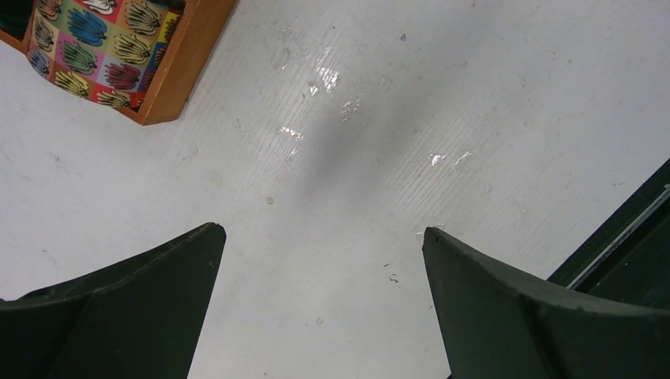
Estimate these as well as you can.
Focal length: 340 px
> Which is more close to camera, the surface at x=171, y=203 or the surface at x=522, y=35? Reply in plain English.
Between the surface at x=171, y=203 and the surface at x=522, y=35, the lens is nearest to the surface at x=522, y=35.
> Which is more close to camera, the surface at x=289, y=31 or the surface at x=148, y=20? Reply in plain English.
Between the surface at x=289, y=31 and the surface at x=148, y=20, the lens is nearest to the surface at x=148, y=20.
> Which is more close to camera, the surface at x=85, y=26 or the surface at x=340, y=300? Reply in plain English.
Between the surface at x=85, y=26 and the surface at x=340, y=300, the lens is nearest to the surface at x=85, y=26.
